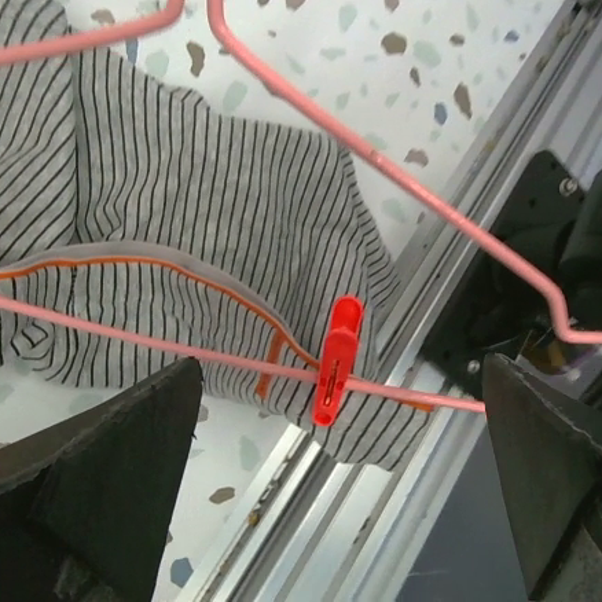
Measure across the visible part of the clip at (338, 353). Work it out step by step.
Physical size ≈ 5.2 cm
Edges: (325, 425), (350, 295)
Size in the image = √((350 - 325)² + (425 - 295)²) = 132 px
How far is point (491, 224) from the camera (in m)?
0.40
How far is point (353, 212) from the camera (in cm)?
33.2
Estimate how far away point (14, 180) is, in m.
0.26
